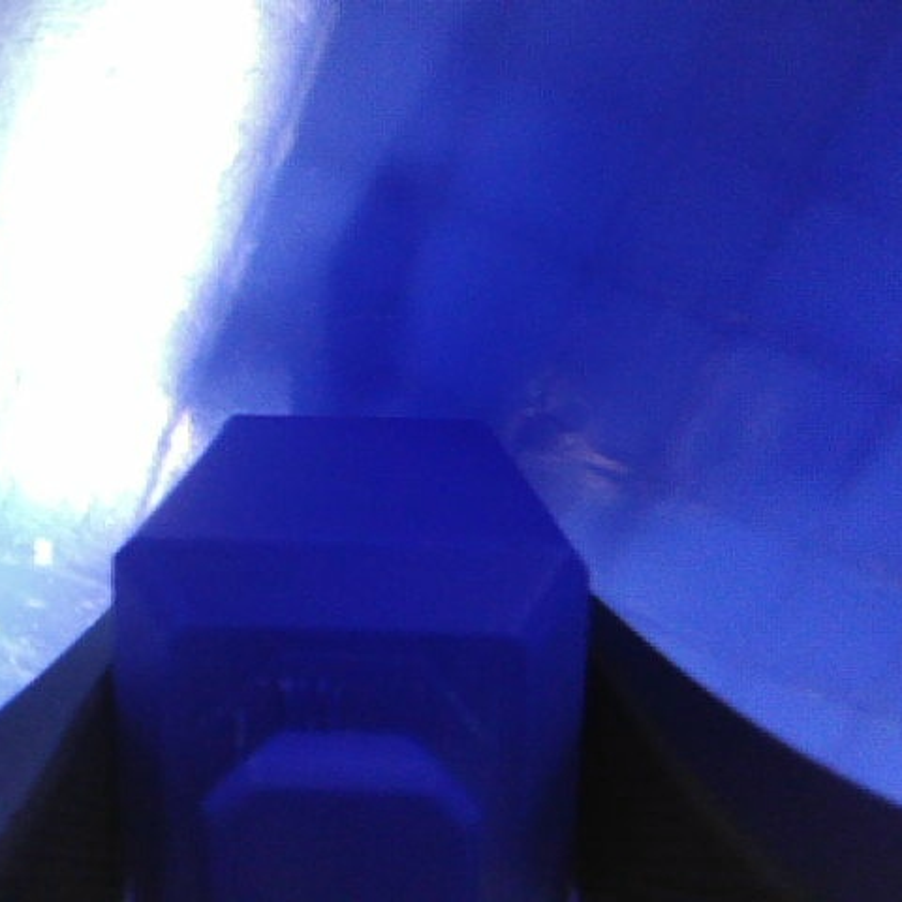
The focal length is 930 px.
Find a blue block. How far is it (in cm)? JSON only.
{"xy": [352, 602], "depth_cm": 8.0}
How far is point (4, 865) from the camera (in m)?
0.07
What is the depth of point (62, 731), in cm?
8.5
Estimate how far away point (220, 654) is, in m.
0.08
